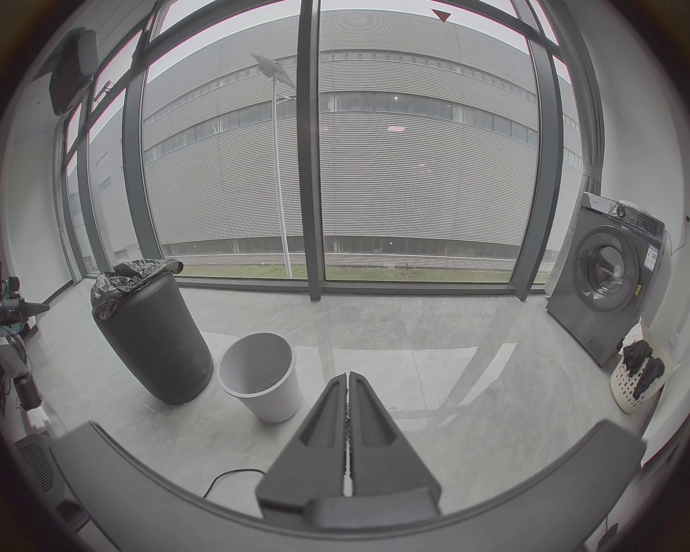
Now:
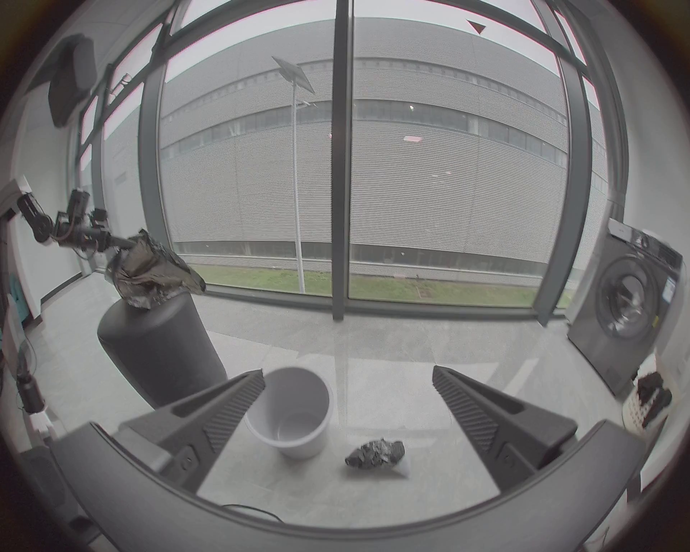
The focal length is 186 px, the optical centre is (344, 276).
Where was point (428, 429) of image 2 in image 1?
[398, 395]
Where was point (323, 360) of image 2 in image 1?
[300, 336]
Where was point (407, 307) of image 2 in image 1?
[381, 285]
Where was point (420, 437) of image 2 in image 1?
[390, 402]
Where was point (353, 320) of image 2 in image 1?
[330, 300]
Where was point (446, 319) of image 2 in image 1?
[421, 296]
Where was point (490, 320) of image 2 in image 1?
[465, 296]
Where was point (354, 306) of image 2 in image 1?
[331, 286]
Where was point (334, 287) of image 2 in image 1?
[309, 270]
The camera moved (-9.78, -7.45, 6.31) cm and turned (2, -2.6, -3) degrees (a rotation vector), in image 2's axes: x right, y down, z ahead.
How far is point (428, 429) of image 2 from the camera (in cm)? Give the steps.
In image 1: (398, 395)
Lens distortion: too large to triangulate
Depth by eye ≈ 50.6 cm
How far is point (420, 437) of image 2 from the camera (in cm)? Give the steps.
In image 1: (390, 402)
Lens distortion: too large to triangulate
Depth by eye ≈ 48.5 cm
